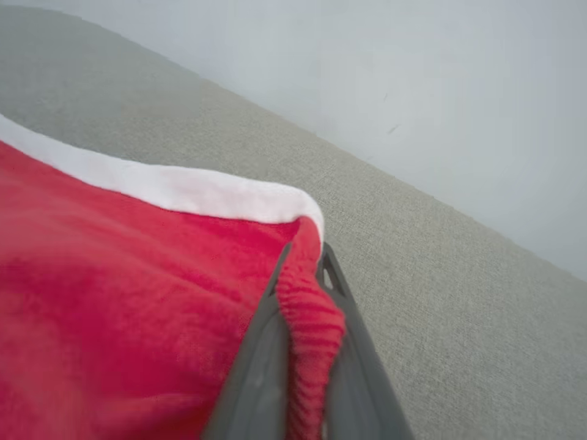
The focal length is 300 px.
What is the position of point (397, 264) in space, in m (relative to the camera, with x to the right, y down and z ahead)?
(0.072, 0.030, 0.201)

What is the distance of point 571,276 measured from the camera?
0.890 ft

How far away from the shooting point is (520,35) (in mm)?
322

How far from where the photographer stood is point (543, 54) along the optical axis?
1.045ft

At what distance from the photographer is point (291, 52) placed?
1.495ft

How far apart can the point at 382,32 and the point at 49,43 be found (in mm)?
361

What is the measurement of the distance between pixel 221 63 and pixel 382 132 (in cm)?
28.8

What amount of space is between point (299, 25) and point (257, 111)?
0.659 feet

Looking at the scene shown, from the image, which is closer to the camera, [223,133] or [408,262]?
[408,262]

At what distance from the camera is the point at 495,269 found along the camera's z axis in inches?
9.23

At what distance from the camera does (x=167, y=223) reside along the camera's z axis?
17.5 centimetres

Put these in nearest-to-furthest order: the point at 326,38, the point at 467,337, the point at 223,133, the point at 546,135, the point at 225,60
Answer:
the point at 467,337, the point at 223,133, the point at 546,135, the point at 326,38, the point at 225,60

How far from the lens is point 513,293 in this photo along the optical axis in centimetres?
21.7

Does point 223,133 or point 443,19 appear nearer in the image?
point 223,133

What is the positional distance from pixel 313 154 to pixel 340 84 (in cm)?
21.4

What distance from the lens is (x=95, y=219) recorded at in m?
0.16

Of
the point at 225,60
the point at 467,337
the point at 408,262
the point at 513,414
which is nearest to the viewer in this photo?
the point at 513,414

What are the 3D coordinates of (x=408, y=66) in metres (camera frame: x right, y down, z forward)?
(0.149, -0.199, 0.392)

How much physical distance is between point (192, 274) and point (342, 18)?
1.317 feet

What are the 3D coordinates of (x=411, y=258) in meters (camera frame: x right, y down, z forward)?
(0.085, 0.027, 0.210)

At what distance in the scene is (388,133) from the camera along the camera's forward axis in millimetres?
441

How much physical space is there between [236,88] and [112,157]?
374mm

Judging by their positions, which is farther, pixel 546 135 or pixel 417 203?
pixel 546 135
